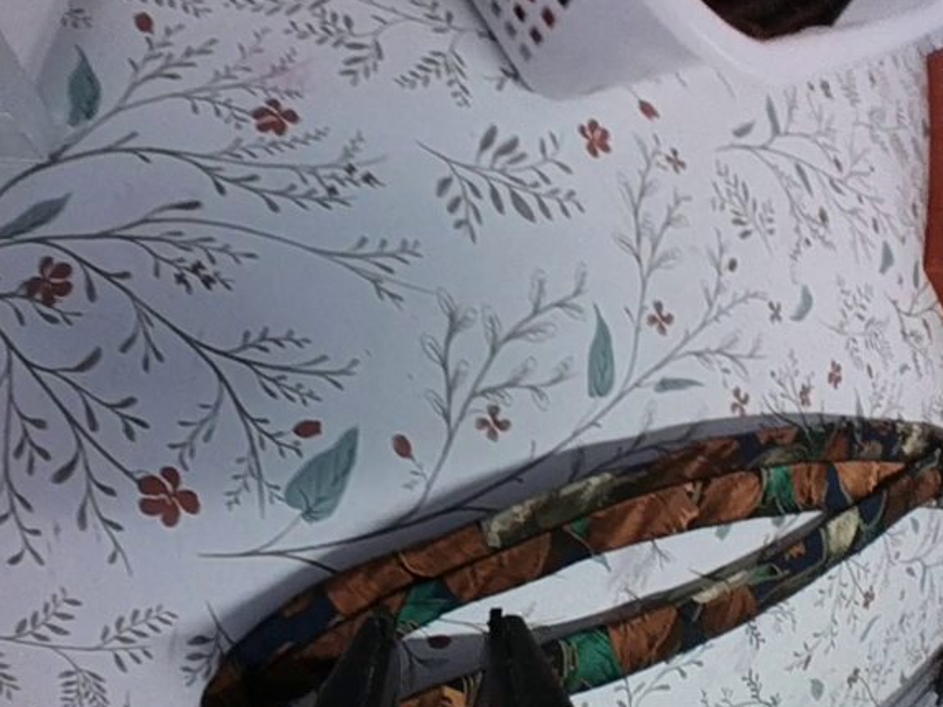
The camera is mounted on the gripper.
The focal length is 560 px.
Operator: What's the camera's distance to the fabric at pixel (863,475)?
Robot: About 27 cm.
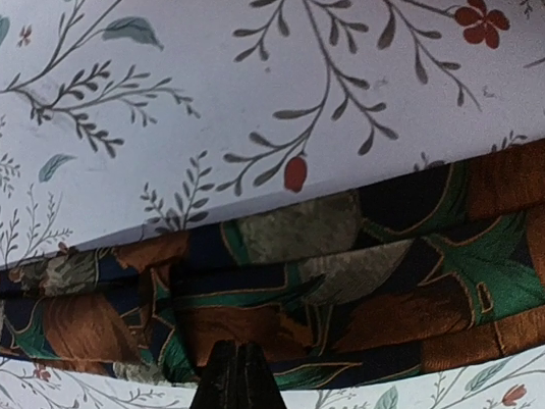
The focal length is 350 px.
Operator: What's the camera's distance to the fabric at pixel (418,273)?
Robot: About 9 cm.
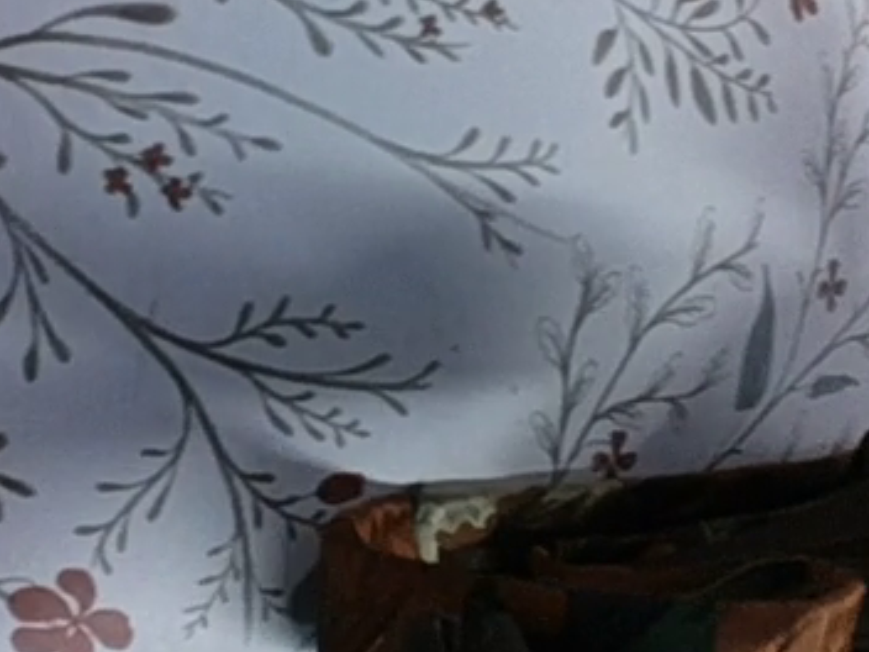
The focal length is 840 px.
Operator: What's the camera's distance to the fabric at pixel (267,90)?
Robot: About 12 cm.
